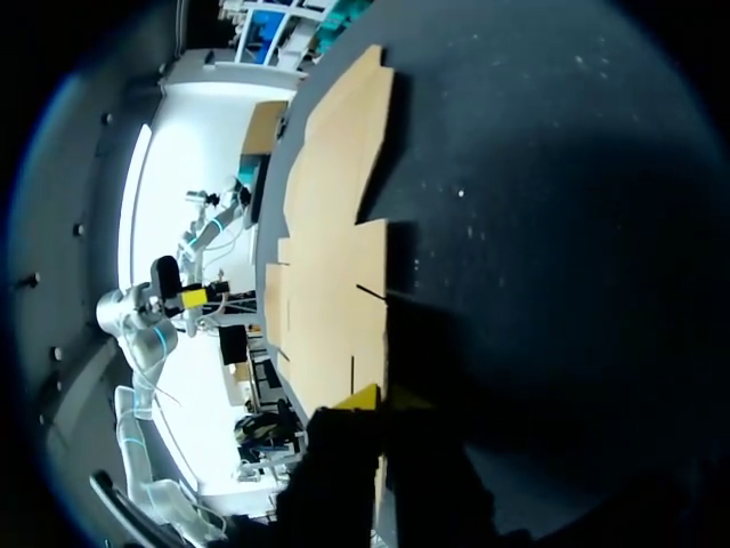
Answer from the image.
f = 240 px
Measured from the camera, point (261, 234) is 587 mm away.
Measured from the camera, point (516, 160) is 67 mm away.
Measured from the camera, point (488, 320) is 81 mm away.
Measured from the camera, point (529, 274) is 67 mm away.
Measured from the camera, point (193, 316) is 1275 mm away.
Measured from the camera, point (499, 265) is 77 mm away.
